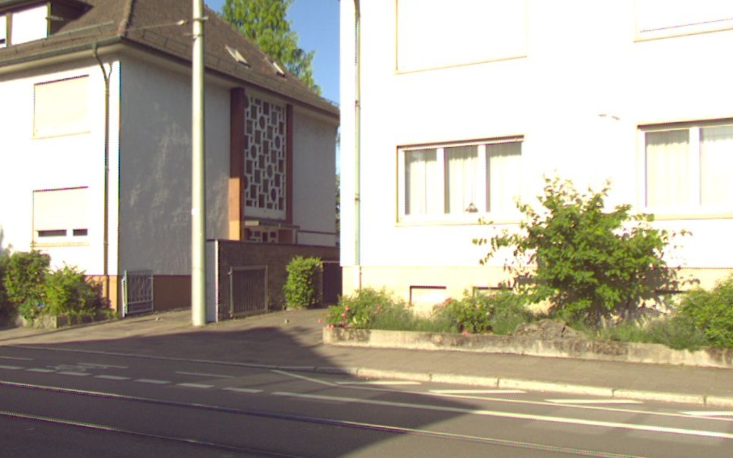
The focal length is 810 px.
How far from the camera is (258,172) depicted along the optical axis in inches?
1023

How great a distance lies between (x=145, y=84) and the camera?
69.8 feet

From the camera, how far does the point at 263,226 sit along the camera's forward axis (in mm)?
26215

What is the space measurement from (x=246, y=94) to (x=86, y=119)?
5.86m

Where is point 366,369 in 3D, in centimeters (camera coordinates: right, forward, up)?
(-2, 1272, -213)

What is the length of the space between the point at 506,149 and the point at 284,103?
1227cm

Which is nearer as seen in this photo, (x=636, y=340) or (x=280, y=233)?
(x=636, y=340)

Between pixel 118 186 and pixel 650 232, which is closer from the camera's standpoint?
pixel 650 232

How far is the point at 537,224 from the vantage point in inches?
618

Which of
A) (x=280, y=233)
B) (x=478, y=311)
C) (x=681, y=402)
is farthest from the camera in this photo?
(x=280, y=233)

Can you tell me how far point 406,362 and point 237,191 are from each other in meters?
12.6

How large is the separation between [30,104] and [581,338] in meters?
15.8

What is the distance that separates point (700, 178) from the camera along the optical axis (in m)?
14.9

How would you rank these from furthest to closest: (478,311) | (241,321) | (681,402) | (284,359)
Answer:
(241,321), (478,311), (284,359), (681,402)

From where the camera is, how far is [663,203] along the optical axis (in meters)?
15.3

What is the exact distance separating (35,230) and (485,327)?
13.0 m

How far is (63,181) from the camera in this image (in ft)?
68.7

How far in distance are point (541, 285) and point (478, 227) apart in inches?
62.3

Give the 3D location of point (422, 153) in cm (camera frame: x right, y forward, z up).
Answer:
(109, 1689, 151)

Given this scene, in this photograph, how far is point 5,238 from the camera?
2184cm

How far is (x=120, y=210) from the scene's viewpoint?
2020cm

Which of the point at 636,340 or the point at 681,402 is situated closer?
the point at 681,402

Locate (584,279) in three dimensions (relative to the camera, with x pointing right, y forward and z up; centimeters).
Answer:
(345, 1376, -79)
